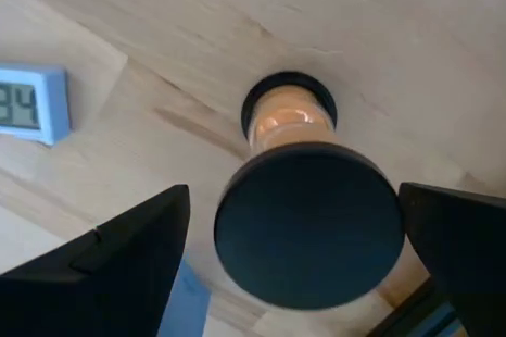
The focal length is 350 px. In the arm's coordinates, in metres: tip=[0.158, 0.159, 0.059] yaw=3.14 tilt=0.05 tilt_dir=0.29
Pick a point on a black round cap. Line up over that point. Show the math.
Black round cap: pixel (290, 77)
Spot straight below the gripper: (293, 123)
Gap right in the picture ≈ -0.002 m
Gap up in the picture ≈ 0.024 m
Picture right, in the arm's axes = (cos(yaw), sin(yaw)) = (cos(3.14), sin(3.14)) = (-1.000, 0.002)
Picture up, in the arm's axes = (-sin(yaw), cos(yaw)) = (-0.002, -1.000)
Move = gap right · picture right + gap up · picture up = -0.002 · (-1.000, 0.002) + 0.024 · (-0.002, -1.000) = (0.002, -0.024) m
New position = tip + move = (0.158, 0.159) + (0.002, -0.024) = (0.160, 0.135) m
Distance to move = √(0.002² + (-0.024)²) = 0.024 m
Lined up already (within 0.02 m)? 0.024 ≥ 0.02, so no
